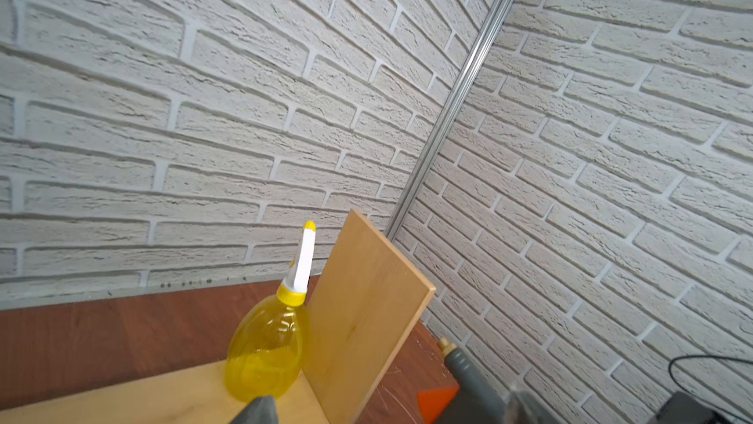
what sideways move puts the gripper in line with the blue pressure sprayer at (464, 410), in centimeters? Right 7.2 cm.
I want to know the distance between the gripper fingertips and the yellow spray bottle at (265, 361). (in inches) 11.3 in.
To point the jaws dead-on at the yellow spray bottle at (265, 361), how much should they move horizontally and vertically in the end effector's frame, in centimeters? Left 14.4 cm, down 17.6 cm.
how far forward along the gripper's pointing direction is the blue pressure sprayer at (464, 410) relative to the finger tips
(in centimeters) 13.4 cm.
